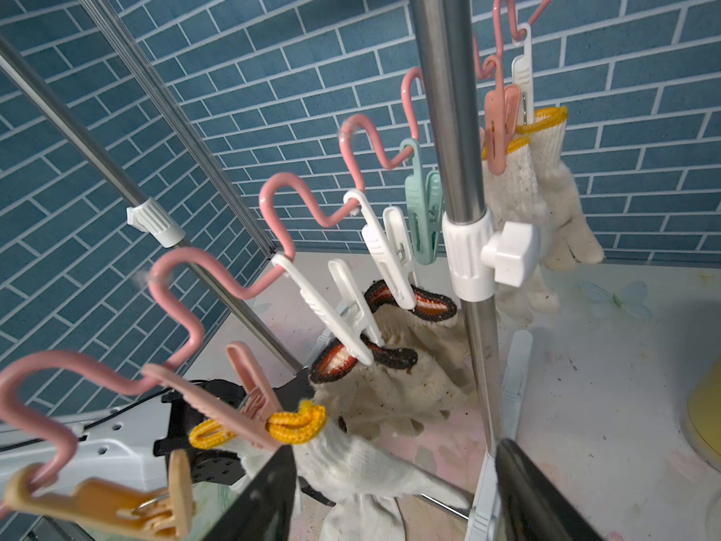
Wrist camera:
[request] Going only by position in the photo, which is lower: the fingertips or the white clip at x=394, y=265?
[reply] the fingertips
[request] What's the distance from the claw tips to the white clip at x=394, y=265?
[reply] 12 cm
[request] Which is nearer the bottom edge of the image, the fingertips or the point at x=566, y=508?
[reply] the point at x=566, y=508
